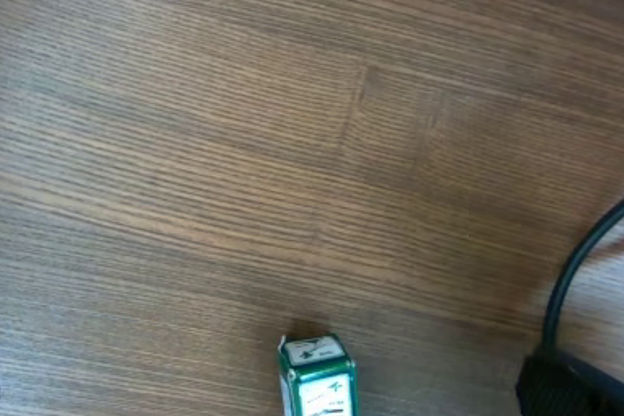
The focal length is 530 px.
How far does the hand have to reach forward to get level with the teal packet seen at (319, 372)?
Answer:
9.4 cm
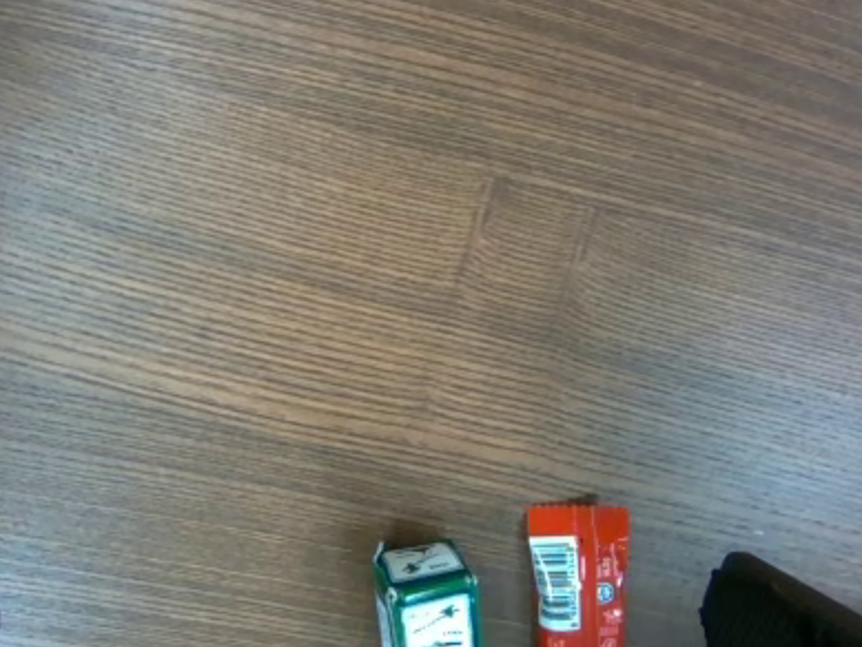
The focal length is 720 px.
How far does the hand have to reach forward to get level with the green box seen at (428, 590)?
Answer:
9.5 cm
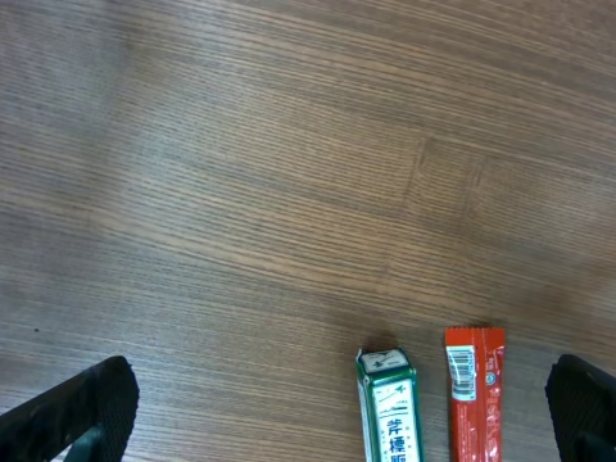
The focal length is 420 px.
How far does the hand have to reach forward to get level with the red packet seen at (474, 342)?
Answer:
12.3 cm
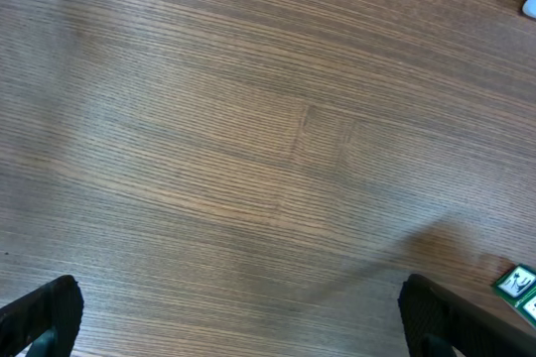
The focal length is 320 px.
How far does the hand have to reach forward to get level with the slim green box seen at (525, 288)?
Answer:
12.2 cm
